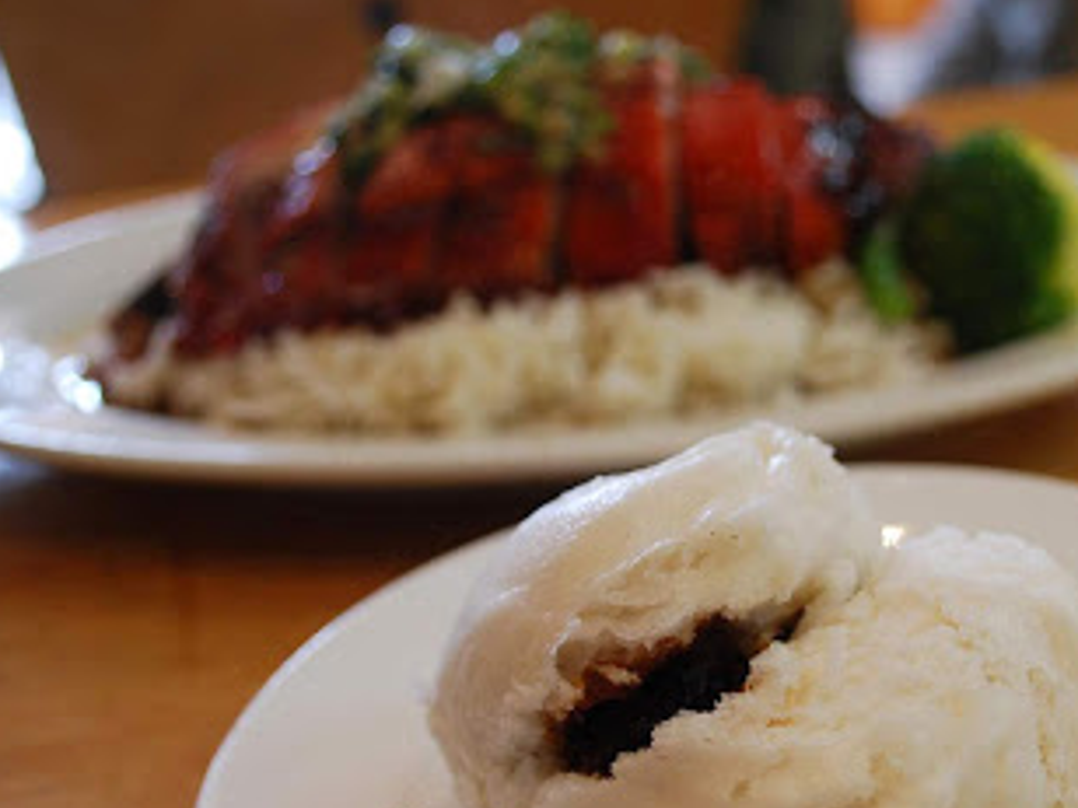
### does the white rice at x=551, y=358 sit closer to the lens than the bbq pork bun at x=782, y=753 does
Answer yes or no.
no

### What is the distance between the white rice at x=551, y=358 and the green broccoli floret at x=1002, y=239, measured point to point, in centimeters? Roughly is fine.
10

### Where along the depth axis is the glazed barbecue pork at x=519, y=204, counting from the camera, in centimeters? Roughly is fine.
41

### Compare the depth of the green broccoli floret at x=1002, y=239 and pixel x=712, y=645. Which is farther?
green broccoli floret at x=1002, y=239

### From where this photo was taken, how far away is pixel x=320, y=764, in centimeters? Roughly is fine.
28

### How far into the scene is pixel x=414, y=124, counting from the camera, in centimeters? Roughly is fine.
43

